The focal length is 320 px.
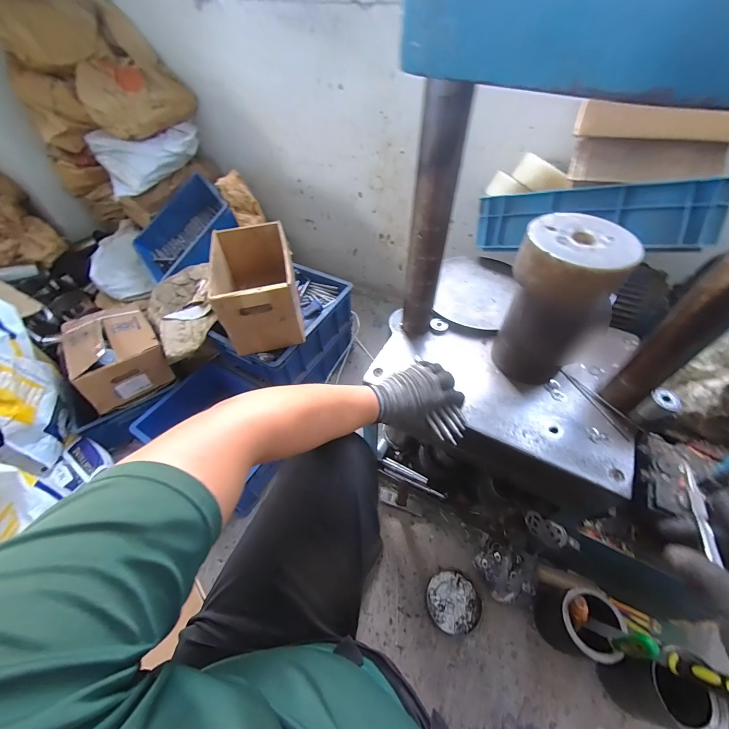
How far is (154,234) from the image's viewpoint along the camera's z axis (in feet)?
4.136

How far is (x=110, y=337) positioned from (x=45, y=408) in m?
0.240

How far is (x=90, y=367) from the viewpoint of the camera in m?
0.825

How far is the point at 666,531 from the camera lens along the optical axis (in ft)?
1.151

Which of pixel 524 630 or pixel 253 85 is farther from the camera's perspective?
pixel 253 85

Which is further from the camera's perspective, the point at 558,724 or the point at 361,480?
the point at 558,724

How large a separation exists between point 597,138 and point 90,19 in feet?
5.260

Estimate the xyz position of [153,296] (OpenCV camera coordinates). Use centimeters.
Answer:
(-69.9, -22.5, 106.3)

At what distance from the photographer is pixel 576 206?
66.5cm

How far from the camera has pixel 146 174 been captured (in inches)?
45.57

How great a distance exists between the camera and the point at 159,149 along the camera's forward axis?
1161 mm

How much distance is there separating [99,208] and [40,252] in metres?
0.296

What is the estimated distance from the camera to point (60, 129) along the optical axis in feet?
3.695

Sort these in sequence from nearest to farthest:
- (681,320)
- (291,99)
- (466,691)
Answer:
(681,320) → (466,691) → (291,99)

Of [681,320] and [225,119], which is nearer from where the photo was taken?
[681,320]

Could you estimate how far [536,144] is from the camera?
856 millimetres

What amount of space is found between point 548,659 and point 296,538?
660 mm

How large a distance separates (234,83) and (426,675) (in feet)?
5.788

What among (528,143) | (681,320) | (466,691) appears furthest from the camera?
(528,143)

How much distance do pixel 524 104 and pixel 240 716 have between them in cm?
120.5

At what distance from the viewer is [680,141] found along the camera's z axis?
0.611m

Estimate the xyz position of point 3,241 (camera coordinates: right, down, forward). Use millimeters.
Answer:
(-1414, -483, 1258)

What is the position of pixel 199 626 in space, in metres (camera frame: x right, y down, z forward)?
(-0.207, 0.329, 0.403)
